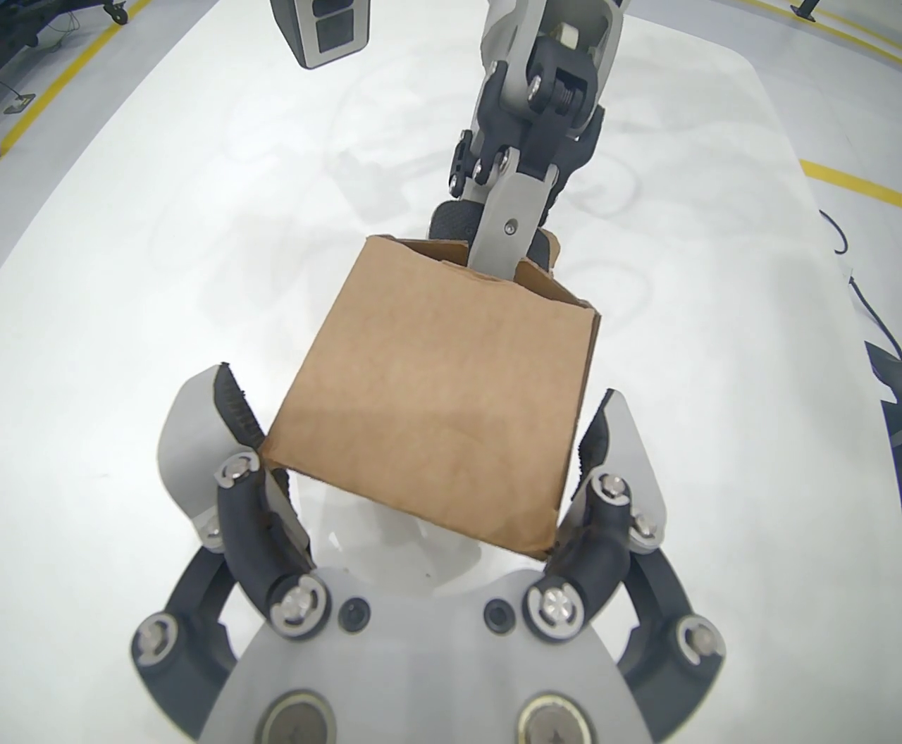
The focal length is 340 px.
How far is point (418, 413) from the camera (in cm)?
9.0
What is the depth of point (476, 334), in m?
0.101
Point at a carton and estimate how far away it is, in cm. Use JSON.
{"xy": [435, 395], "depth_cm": 9.2}
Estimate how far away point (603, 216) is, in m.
0.235
